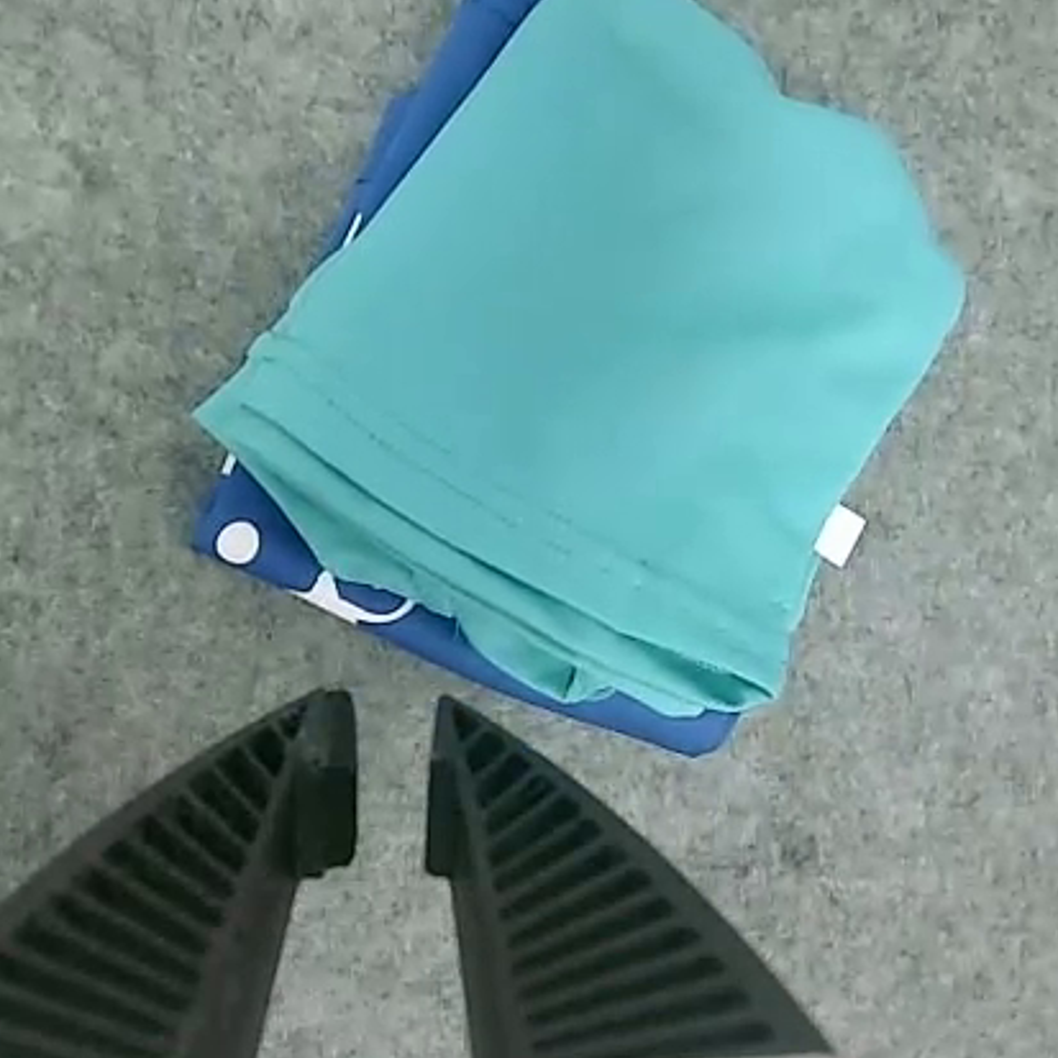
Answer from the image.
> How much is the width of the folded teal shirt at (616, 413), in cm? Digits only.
14.2
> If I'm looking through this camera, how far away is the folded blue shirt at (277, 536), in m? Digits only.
0.274
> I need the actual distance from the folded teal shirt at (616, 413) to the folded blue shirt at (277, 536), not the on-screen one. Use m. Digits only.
0.085
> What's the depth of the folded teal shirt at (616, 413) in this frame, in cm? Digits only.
27.5
